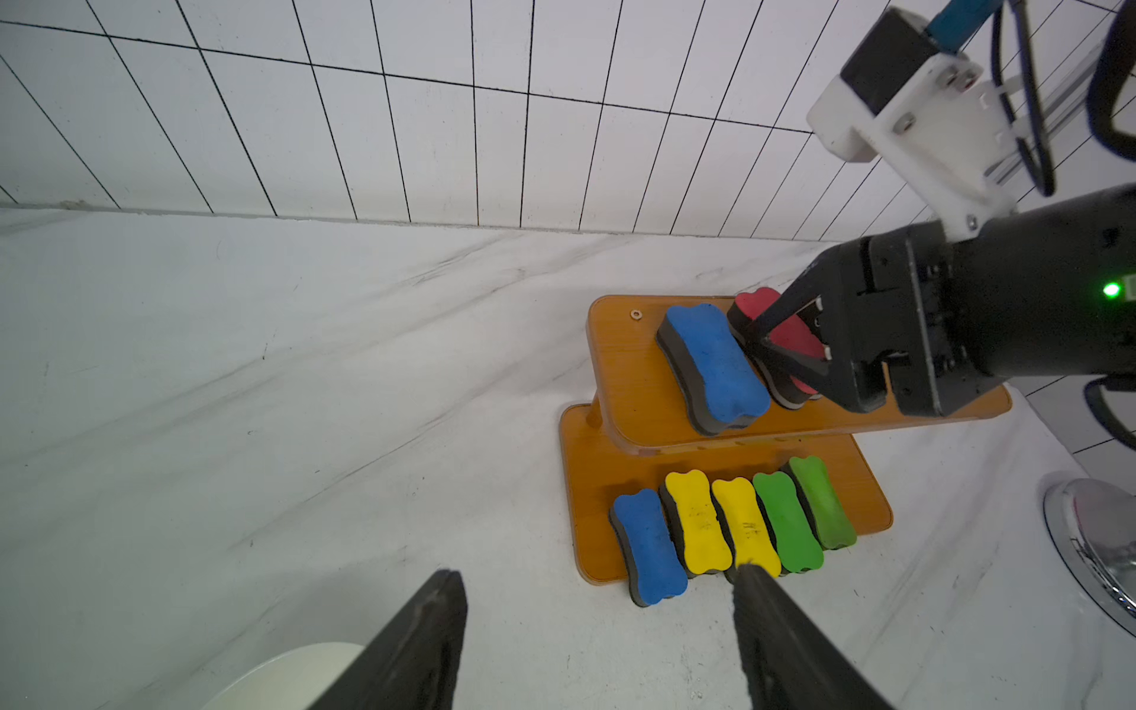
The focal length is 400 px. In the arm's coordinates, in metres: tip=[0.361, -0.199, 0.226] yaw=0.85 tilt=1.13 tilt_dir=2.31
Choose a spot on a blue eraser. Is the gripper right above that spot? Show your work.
Blue eraser: pixel (657, 573)
Where the gripper would land: (514, 641)
Offset right in the image ≈ 0.090 m
Offset up in the image ≈ 0.037 m
Image right, in the arm's axes = (cos(yaw), sin(yaw)) = (cos(0.85), sin(0.85)) = (0.660, 0.751)
Image up, in the arm's axes = (-sin(yaw), cos(yaw)) = (-0.751, 0.660)
Move = offset right * image right + offset up * image up = 0.090 * (0.660, 0.751) + 0.037 * (-0.751, 0.660) = (0.032, 0.092) m
New position = tip + move = (0.361, -0.199) + (0.032, 0.092) = (0.393, -0.107) m
Distance to move = sqrt(0.032^2 + 0.092^2) = 0.097 m
Lined up (within 0.02 m)? 0.097 >= 0.02, so no
